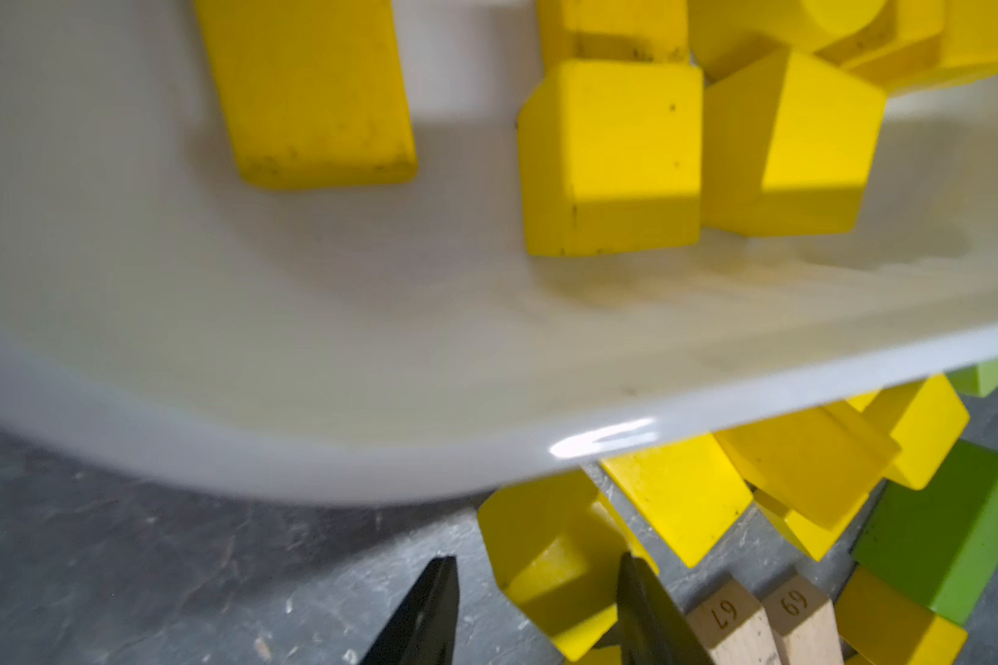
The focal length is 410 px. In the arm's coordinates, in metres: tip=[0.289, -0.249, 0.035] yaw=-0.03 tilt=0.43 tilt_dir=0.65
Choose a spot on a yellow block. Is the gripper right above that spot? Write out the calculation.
Yellow block: at (548, 535)
Going straight down, the gripper lands at: (532, 582)
Offset right in the picture ~ 0.001 m
Offset up in the picture ~ 0.016 m
Picture right, in the arm's axes = (cos(yaw), sin(yaw)) = (cos(-0.03), sin(-0.03)) = (1.000, -0.030)
Picture up, in the arm's axes = (-sin(yaw), cos(yaw)) = (0.030, 1.000)
Move = offset right * picture right + offset up * picture up = 0.001 * (1.000, -0.030) + 0.016 * (0.030, 1.000) = (0.001, 0.016) m
New position = tip + move = (0.289, -0.249) + (0.001, 0.016) = (0.290, -0.233) m
Distance to move = sqrt(0.001**2 + 0.016**2) = 0.016 m
Lined up (within 0.02 m)? 0.016 < 0.02, so yes
